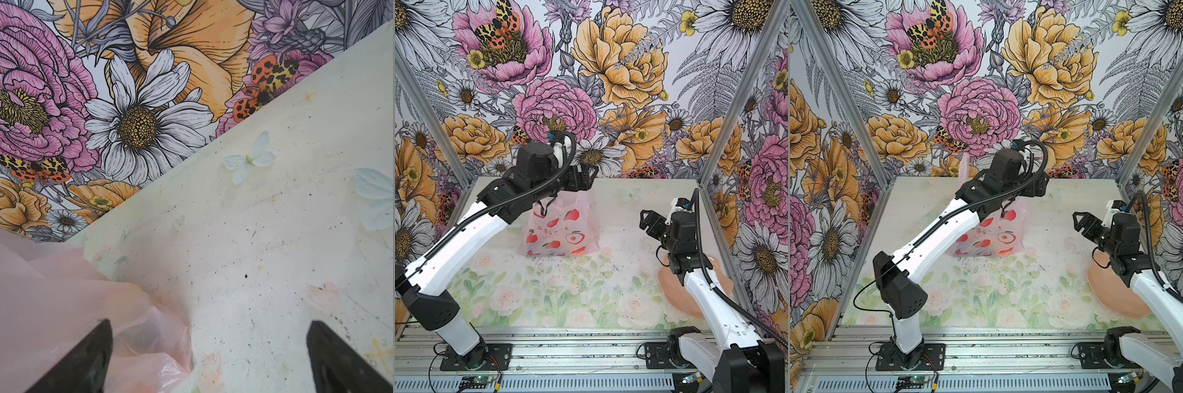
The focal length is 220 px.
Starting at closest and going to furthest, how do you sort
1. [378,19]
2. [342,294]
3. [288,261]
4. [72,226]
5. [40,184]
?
[342,294]
[288,261]
[378,19]
[40,184]
[72,226]

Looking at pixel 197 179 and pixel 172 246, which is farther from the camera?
pixel 197 179

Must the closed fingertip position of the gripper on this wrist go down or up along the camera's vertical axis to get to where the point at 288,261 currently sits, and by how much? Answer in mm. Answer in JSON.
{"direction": "down", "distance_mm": 27}

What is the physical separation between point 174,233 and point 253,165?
0.207m

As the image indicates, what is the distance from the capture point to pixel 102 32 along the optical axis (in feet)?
1.261

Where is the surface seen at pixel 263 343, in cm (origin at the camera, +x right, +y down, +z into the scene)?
(8.4, 17.1, 25.8)

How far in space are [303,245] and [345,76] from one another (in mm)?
283

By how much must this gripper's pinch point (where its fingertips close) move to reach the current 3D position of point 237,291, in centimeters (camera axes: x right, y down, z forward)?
(5.6, 7.6, 22.2)

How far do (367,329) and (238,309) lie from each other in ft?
0.490

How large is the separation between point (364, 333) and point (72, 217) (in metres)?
0.792

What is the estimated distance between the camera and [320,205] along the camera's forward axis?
291 millimetres

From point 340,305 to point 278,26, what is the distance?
0.412 metres

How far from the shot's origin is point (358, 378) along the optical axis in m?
0.058

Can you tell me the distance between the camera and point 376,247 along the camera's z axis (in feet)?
0.753

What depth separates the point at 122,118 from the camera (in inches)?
19.48

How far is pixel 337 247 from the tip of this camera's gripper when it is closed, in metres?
0.234

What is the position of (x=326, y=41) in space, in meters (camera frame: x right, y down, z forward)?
(0.237, -0.262, 0.399)

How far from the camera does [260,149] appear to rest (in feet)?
1.353

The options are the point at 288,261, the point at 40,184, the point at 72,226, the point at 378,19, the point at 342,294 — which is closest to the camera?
the point at 342,294

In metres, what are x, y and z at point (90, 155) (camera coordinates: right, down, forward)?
(-0.258, -0.091, 0.567)

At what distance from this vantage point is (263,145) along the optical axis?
1.351ft

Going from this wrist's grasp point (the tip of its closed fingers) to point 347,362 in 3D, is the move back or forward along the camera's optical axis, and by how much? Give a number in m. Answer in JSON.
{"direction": "back", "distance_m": 0.028}

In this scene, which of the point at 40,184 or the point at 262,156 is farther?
the point at 40,184

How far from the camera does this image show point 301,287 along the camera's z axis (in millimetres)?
260

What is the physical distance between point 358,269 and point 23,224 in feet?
3.006

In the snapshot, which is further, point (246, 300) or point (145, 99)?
point (145, 99)

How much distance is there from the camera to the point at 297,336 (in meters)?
0.239
